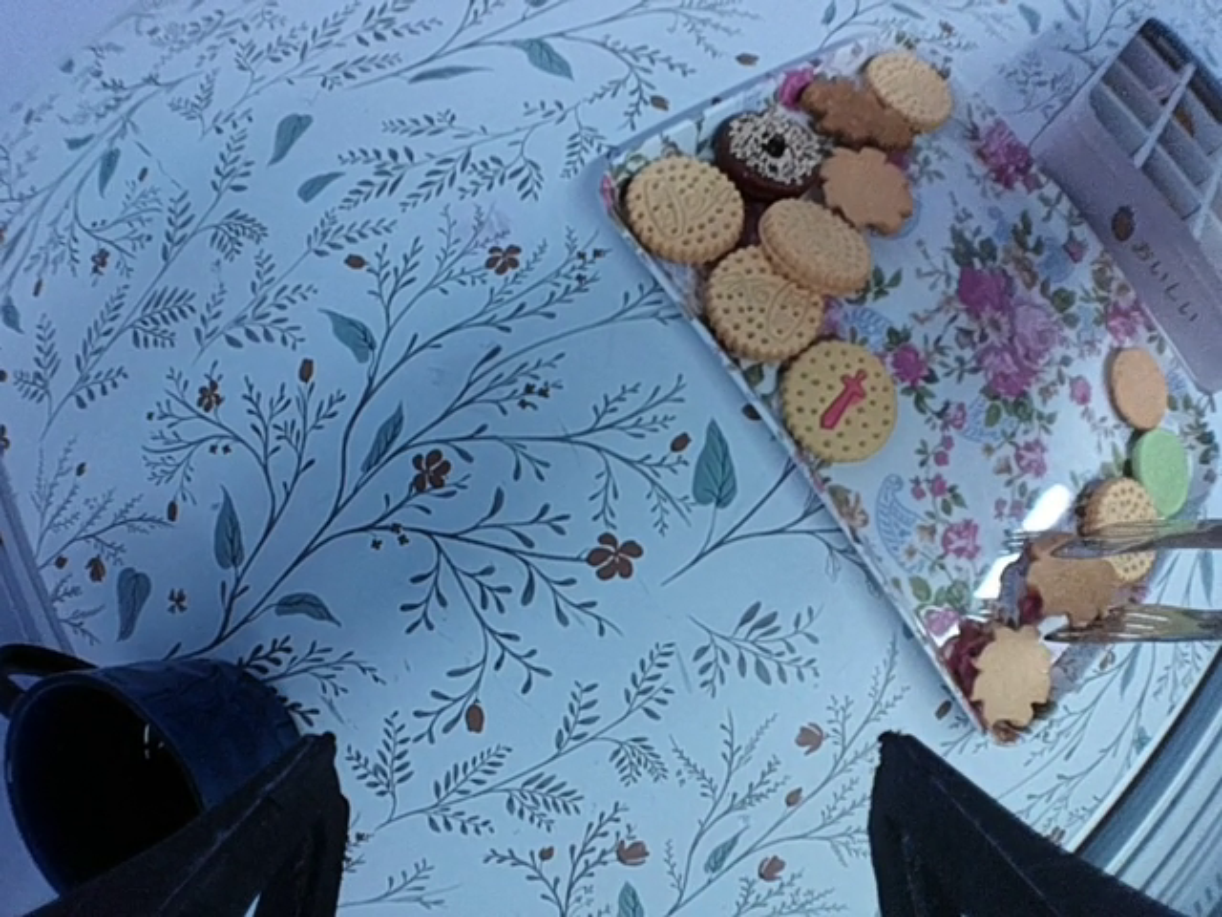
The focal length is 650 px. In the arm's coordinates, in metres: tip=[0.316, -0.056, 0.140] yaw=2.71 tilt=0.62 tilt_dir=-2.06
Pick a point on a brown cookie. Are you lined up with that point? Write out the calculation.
Brown cookie: pixel (1074, 591)
Where the gripper would land, going straight down: (593, 659)
Offset right in the image ~ 0.202 m
Offset up in the image ~ 0.015 m
Image right, in the arm's axes = (cos(yaw), sin(yaw)) = (cos(2.71), sin(2.71)) = (-0.908, 0.418)
Image up, in the arm's axes = (-sin(yaw), cos(yaw)) = (-0.418, -0.908)
Move = offset right * image right + offset up * image up = 0.202 * (-0.908, 0.418) + 0.015 * (-0.418, -0.908) = (-0.190, 0.071) m
Target = tip + move = (0.316, -0.056) + (-0.190, 0.071) = (0.126, 0.015) m
Distance to move = sqrt((-0.190)**2 + 0.071**2) = 0.203 m
Lined up (within 0.02 m)? 0.203 >= 0.02, so no
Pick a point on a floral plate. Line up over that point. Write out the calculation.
Floral plate: pixel (993, 383)
Where the gripper would land, going straight down: (593, 659)
Offset right in the image ~ 0.175 m
Offset up in the image ~ 0.108 m
Image right, in the arm's axes = (cos(yaw), sin(yaw)) = (cos(2.71), sin(2.71)) = (-0.908, 0.418)
Image up, in the arm's axes = (-sin(yaw), cos(yaw)) = (-0.418, -0.908)
Move = offset right * image right + offset up * image up = 0.175 * (-0.908, 0.418) + 0.108 * (-0.418, -0.908) = (-0.204, -0.025) m
Target = tip + move = (0.316, -0.056) + (-0.204, -0.025) = (0.112, -0.081) m
Distance to move = sqrt((-0.204)**2 + (-0.025)**2) = 0.206 m
Lined up before moving (within 0.02 m)? 0.206 >= 0.02, so no
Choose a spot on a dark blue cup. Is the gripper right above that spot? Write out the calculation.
Dark blue cup: pixel (96, 765)
Where the gripper would land, going straight down: (593, 659)
Offset right in the image ~ -0.171 m
Offset up in the image ~ -0.044 m
Image right, in the arm's axes = (cos(yaw), sin(yaw)) = (cos(2.71), sin(2.71)) = (-0.908, 0.418)
Image up, in the arm's axes = (-sin(yaw), cos(yaw)) = (-0.418, -0.908)
Move = offset right * image right + offset up * image up = -0.171 * (-0.908, 0.418) + (-0.044) * (-0.418, -0.908) = (0.174, -0.032) m
Target = tip + move = (0.316, -0.056) + (0.174, -0.032) = (0.490, -0.088) m
Distance to move = sqrt(0.174**2 + (-0.032)**2) = 0.177 m
Lined up (within 0.02 m)? 0.177 >= 0.02, so no
